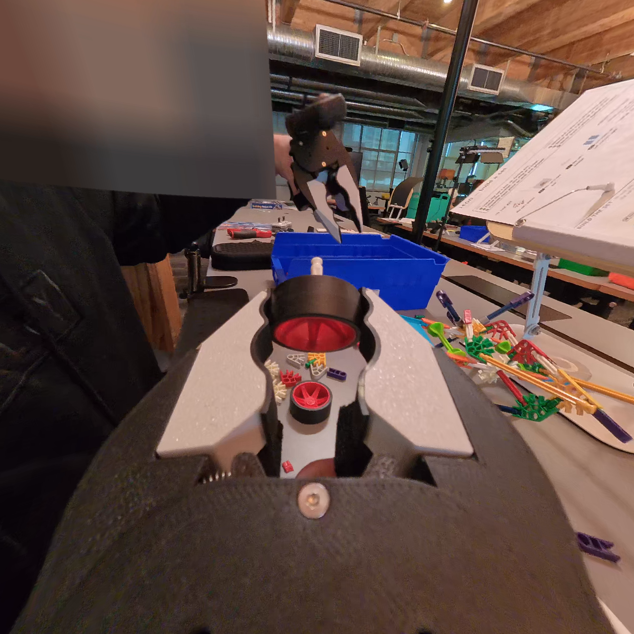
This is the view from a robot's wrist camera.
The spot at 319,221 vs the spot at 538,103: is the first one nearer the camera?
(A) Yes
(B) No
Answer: A
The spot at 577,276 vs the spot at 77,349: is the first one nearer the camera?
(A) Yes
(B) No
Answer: B
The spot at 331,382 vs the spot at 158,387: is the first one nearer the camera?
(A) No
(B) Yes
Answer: A
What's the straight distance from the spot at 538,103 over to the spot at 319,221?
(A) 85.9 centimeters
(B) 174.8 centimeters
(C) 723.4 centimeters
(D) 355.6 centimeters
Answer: C
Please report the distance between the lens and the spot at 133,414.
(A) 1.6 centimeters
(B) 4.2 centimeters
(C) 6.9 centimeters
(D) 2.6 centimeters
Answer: C
